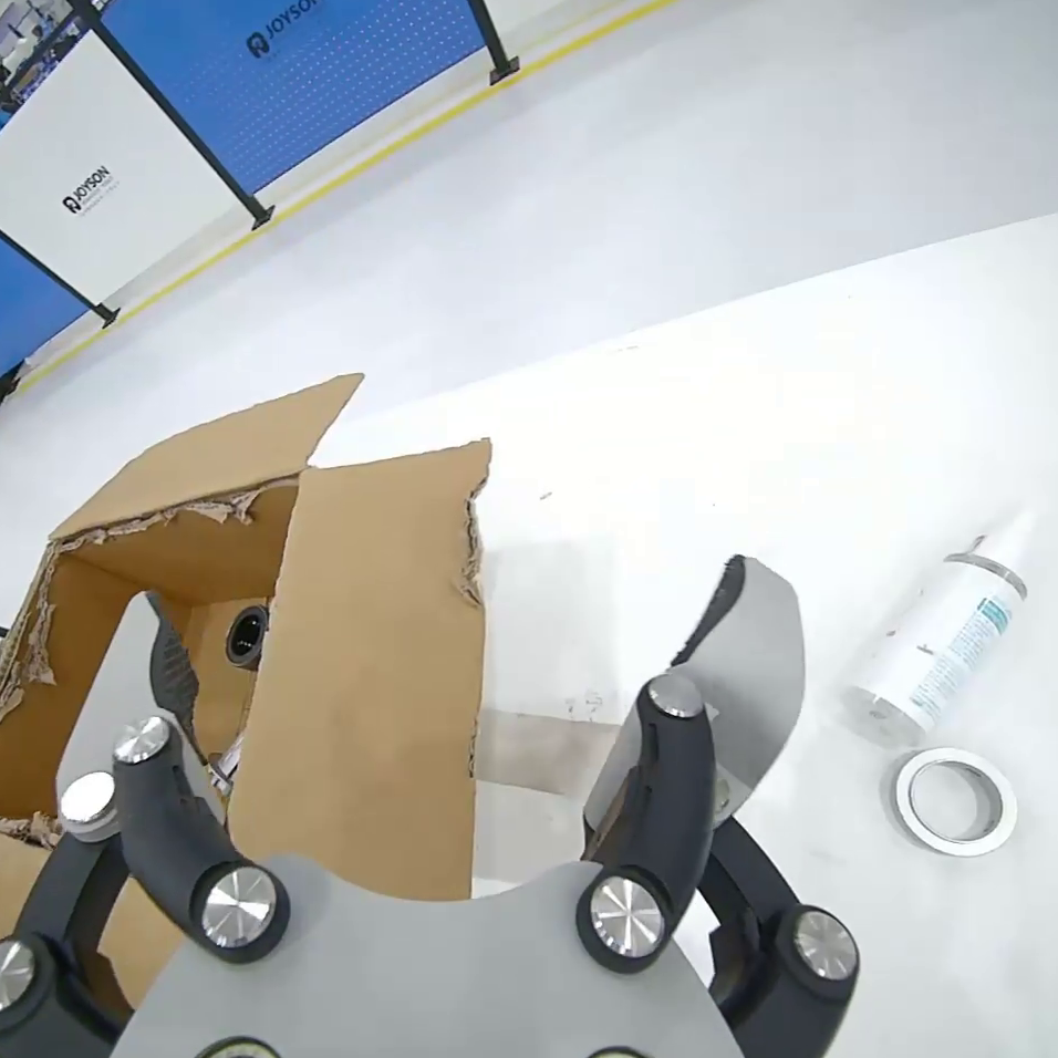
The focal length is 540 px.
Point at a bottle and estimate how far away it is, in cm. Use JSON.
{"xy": [903, 686], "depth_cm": 23.9}
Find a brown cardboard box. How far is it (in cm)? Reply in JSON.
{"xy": [362, 698], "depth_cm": 25.0}
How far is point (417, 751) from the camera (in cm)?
23.0
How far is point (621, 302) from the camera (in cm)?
137.1
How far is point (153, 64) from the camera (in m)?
2.217
